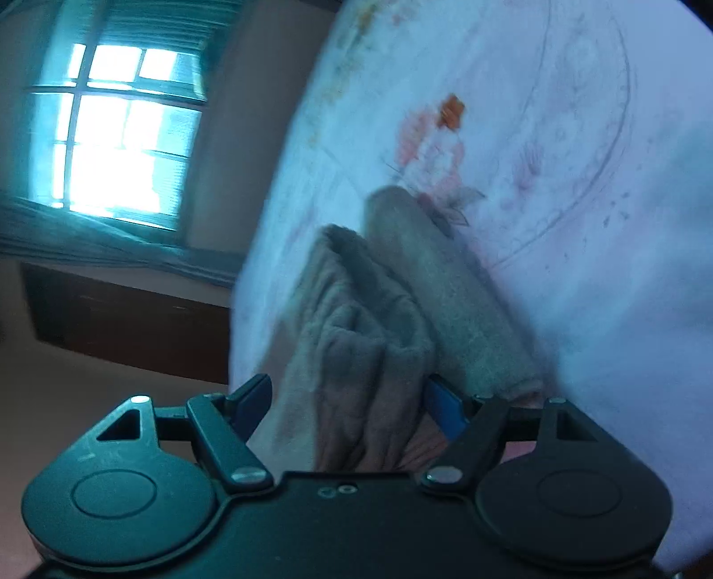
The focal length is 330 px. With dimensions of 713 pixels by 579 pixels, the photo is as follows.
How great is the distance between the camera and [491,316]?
0.13m

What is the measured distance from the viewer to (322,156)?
1.770ft

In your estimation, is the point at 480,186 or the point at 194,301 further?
the point at 194,301

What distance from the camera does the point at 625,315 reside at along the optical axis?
89mm

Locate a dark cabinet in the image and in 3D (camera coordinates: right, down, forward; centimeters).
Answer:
(129, 311), at (-157.0, 5.5, 198.0)

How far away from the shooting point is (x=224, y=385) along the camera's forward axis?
2.59m

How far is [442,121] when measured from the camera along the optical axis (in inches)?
8.41

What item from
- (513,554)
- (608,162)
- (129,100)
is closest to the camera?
(513,554)

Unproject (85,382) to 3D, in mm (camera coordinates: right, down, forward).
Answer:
(-2170, 641, 2009)

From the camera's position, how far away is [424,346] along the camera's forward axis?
0.14 meters

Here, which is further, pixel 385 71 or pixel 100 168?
pixel 100 168

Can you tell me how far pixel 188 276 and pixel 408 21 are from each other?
1821mm

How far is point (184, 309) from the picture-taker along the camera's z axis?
207.6 centimetres

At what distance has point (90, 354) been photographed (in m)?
2.11

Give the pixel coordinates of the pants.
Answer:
[365, 338]

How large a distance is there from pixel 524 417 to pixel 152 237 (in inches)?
85.27

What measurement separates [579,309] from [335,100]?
607 mm

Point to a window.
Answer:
(120, 134)

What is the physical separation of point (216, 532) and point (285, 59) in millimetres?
1835

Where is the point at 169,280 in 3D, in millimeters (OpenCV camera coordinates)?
(-1177, -148, 1917)
